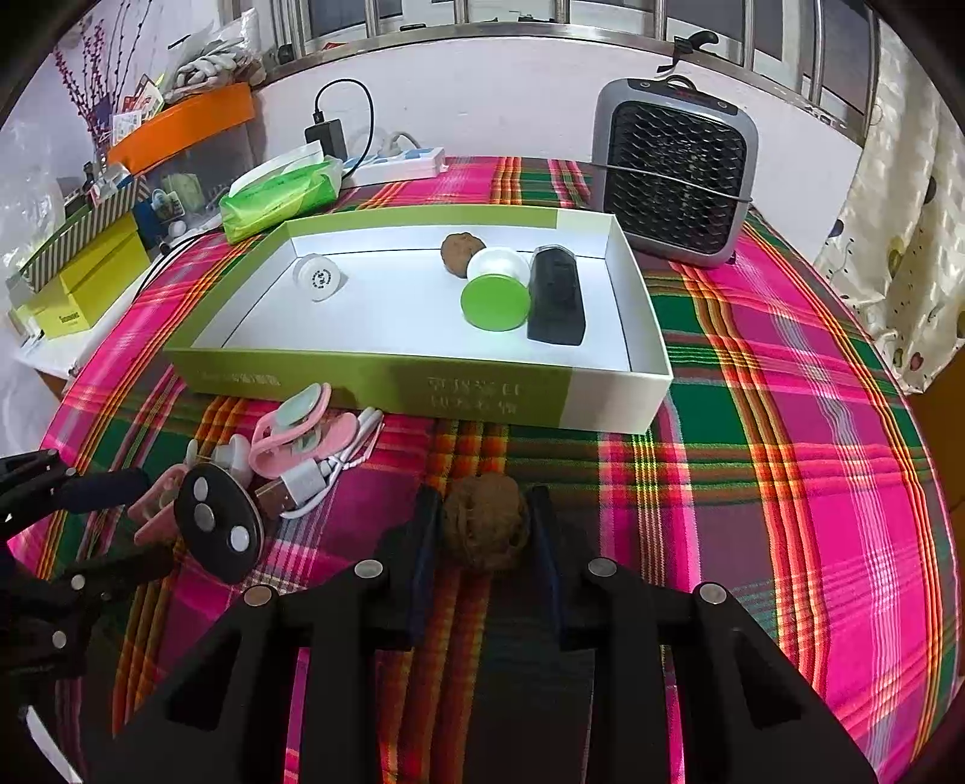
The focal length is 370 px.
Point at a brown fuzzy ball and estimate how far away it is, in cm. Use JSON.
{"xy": [485, 528], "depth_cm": 10.0}
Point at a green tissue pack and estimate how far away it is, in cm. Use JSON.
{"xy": [280, 196], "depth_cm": 30.3}
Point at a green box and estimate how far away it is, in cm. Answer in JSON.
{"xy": [374, 380], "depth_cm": 13.7}
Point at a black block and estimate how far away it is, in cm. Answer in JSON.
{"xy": [555, 294], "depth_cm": 17.0}
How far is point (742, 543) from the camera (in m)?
0.11
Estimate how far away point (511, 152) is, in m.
0.46
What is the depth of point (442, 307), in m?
0.20
